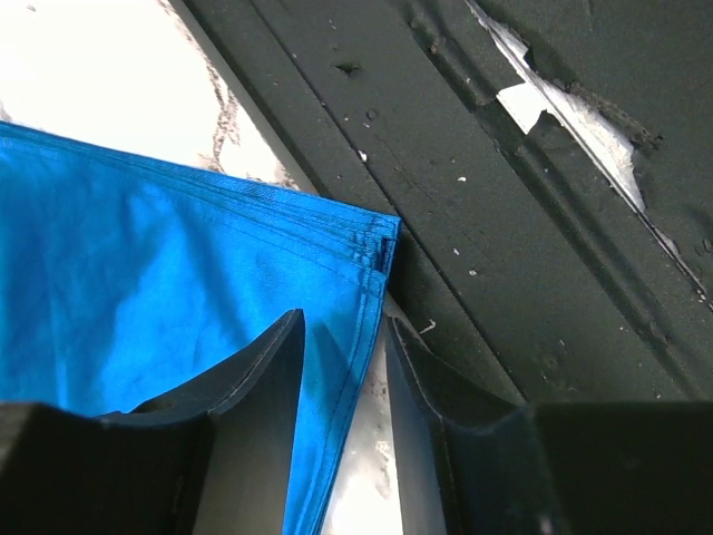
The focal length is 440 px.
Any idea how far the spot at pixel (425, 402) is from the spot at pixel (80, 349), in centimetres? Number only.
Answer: 19.9
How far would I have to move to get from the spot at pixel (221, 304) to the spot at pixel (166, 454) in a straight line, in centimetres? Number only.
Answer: 13.3
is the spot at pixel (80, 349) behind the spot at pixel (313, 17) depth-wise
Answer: Yes.
